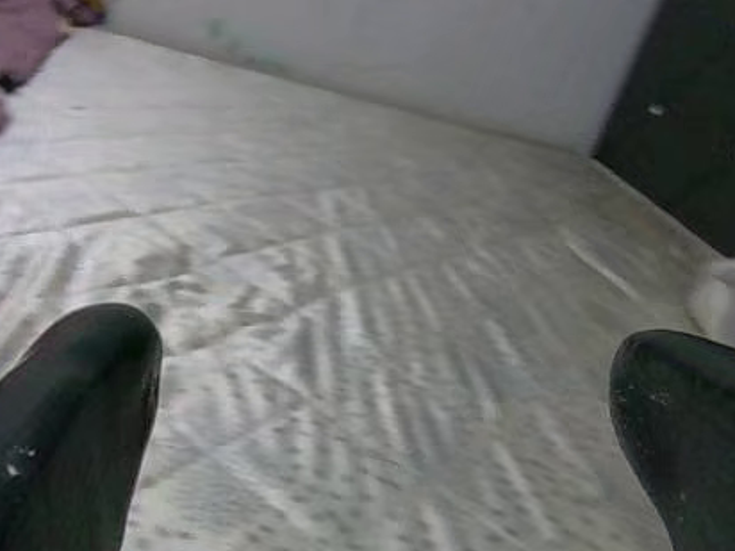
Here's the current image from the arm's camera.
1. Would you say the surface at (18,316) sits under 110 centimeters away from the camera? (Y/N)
Y
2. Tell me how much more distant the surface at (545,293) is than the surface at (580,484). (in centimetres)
~31.8 centimeters
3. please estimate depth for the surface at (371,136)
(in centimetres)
~122.9 centimeters
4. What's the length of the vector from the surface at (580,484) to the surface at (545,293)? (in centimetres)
~34.6 centimeters
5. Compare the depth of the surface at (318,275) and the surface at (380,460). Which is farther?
the surface at (318,275)
